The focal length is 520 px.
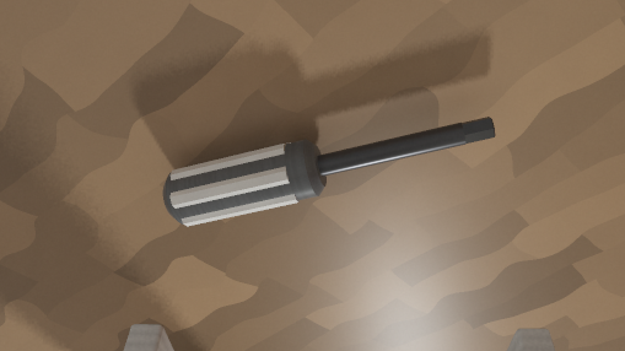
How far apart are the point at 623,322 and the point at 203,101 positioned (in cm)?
25.2

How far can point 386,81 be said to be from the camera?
0.177 metres

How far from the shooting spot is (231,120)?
19.0 centimetres

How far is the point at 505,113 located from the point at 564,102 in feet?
0.067

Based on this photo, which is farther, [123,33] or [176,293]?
[176,293]

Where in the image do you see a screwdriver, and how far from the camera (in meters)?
[292,172], 0.180 meters

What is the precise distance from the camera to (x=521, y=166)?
202 millimetres

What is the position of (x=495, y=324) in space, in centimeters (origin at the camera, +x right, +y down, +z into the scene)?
(10.1, 8.2, 28.0)

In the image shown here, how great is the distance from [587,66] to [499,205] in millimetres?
68

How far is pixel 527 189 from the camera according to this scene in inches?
8.29

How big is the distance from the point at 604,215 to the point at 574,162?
0.038 meters

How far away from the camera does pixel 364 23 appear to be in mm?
163

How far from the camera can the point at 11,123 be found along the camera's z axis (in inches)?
7.59

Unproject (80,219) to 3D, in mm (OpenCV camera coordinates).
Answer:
(-101, 19, 227)

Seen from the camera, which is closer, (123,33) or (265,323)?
(123,33)

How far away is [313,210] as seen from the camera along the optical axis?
22.1cm

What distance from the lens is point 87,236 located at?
235 mm
